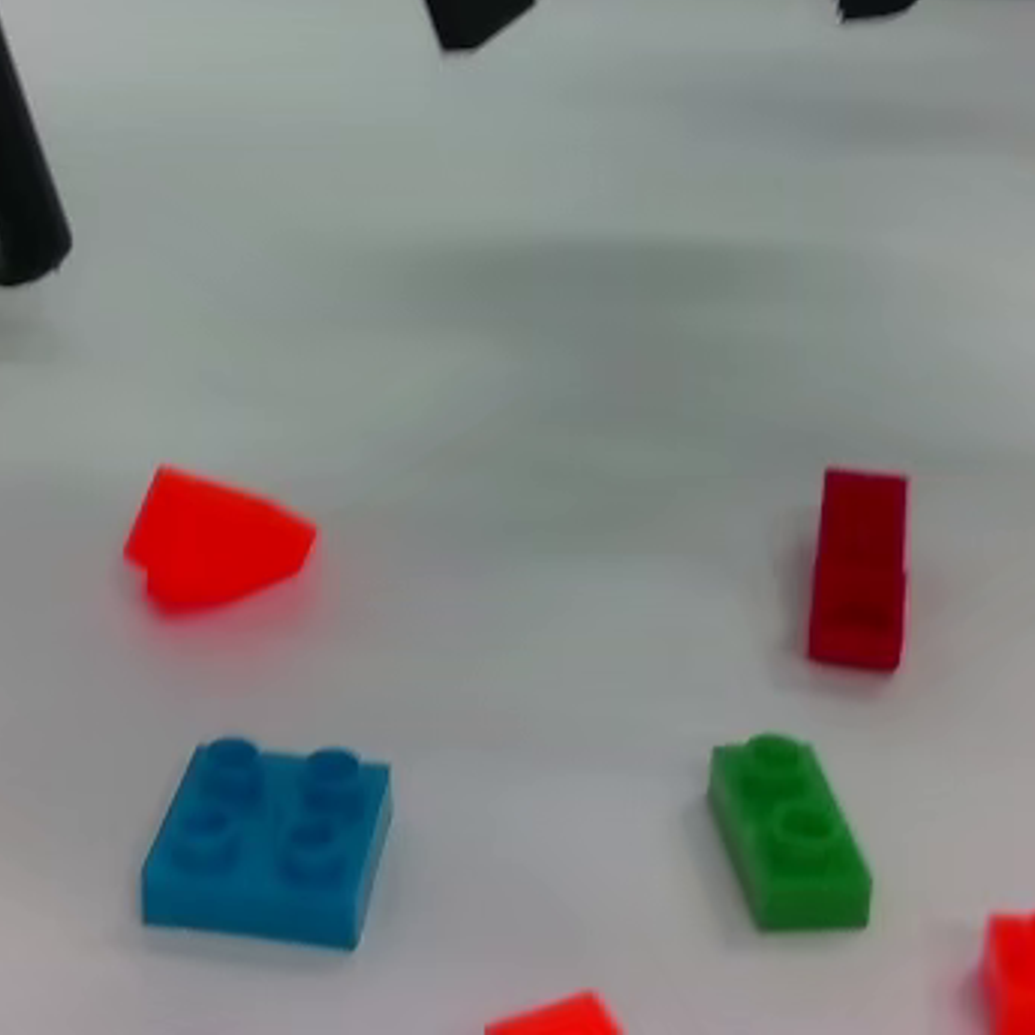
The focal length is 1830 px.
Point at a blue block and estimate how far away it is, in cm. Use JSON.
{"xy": [269, 840], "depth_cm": 26.9}
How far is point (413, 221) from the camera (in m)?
0.532
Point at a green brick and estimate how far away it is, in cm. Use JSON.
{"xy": [789, 828], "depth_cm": 26.8}
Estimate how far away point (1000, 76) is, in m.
0.641
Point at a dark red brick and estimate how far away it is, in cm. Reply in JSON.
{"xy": [858, 564], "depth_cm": 33.2}
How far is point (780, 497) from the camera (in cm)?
37.7
